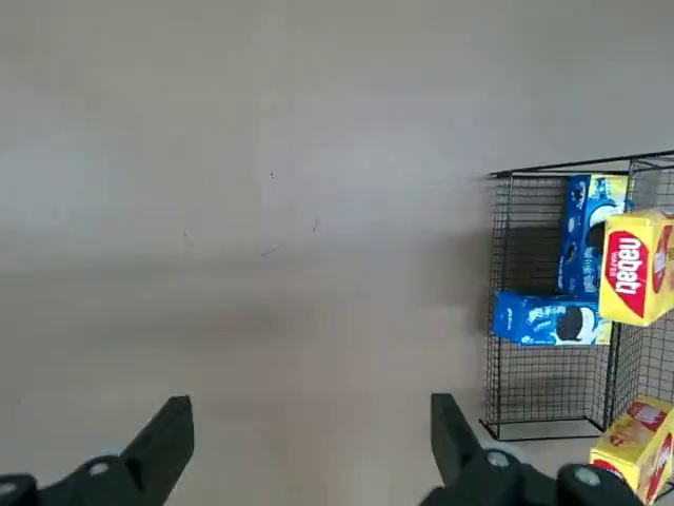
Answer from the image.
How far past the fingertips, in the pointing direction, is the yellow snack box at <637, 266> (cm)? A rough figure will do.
19 centimeters.

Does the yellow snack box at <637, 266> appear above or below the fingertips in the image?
Above.

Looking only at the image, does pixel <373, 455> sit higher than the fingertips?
No.

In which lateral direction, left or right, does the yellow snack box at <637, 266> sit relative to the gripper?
Right.

